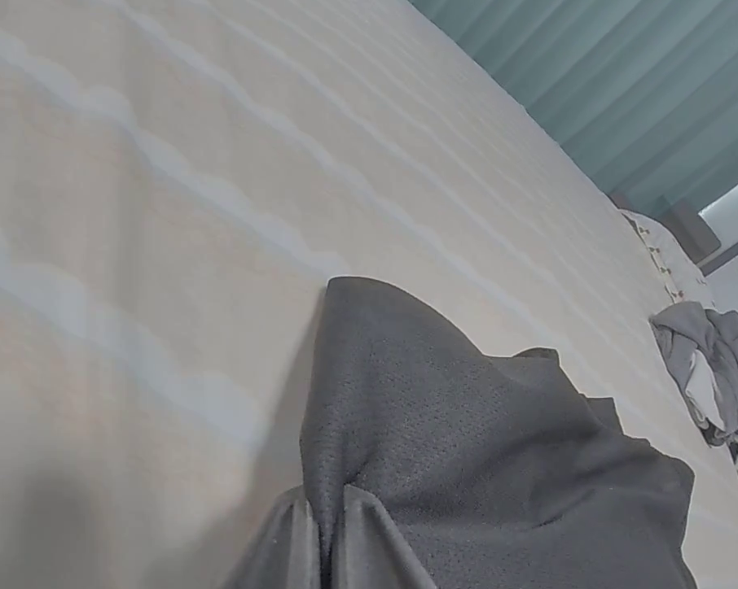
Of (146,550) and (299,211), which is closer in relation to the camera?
(146,550)

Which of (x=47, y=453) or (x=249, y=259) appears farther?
(x=249, y=259)

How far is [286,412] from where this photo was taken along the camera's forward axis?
125 millimetres

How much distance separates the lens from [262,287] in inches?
5.71

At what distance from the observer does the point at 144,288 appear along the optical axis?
0.369 feet

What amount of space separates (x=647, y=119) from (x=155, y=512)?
6.348 ft

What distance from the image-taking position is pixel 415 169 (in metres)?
0.29

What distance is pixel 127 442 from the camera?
89mm

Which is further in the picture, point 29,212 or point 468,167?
point 468,167

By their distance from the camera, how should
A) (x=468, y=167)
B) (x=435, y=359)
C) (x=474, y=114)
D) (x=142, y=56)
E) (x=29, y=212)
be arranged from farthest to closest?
(x=474, y=114) → (x=468, y=167) → (x=142, y=56) → (x=435, y=359) → (x=29, y=212)

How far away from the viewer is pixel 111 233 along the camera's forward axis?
111 millimetres

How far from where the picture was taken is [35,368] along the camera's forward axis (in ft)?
0.26

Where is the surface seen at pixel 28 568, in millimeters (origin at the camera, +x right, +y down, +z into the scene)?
(-67, 57, 60)

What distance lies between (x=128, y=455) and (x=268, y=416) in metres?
0.04

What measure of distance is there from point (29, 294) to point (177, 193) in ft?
0.22

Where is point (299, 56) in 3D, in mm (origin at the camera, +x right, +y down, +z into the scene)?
(-47, -171, 275)

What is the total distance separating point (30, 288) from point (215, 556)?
8.1 cm

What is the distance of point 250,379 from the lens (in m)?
0.12

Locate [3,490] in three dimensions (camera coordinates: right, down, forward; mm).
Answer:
(-73, 41, 63)

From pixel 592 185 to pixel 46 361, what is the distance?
1.43 metres

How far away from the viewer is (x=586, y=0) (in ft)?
3.92

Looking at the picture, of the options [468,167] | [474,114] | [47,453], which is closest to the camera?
[47,453]

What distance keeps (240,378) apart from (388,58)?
0.43 m
